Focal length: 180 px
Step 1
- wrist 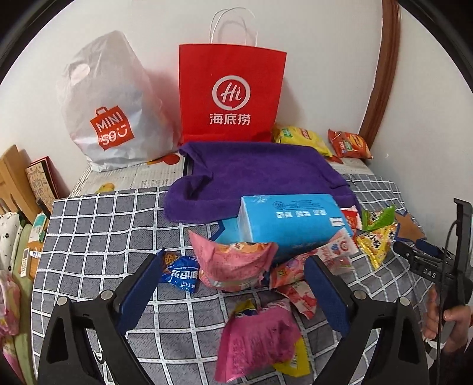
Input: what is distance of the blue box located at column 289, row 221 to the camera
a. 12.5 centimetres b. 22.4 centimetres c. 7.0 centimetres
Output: b
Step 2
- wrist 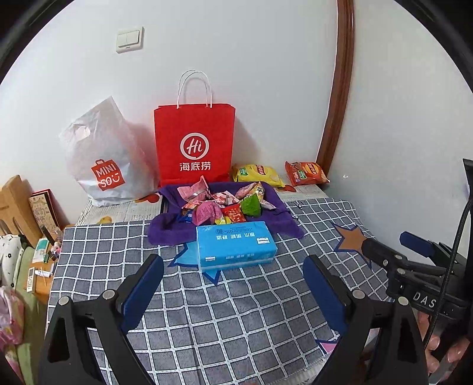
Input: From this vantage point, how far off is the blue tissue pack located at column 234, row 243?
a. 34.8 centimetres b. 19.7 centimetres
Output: a
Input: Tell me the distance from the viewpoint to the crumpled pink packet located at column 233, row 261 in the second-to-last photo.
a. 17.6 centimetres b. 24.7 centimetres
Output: a
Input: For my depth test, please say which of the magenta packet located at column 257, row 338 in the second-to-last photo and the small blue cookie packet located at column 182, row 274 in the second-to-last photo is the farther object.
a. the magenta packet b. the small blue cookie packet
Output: b
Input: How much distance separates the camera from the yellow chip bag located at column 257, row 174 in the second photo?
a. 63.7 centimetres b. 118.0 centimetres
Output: a
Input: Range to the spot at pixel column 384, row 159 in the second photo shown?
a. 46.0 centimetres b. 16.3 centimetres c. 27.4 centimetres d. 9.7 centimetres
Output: a
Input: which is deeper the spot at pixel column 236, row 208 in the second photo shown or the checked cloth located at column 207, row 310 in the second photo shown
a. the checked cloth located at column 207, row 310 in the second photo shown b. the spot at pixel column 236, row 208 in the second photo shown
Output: b
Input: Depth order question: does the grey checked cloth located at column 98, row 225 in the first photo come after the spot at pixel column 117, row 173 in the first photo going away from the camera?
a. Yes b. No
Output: b
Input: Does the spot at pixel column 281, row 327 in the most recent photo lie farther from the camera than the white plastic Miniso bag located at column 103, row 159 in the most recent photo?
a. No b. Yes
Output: a
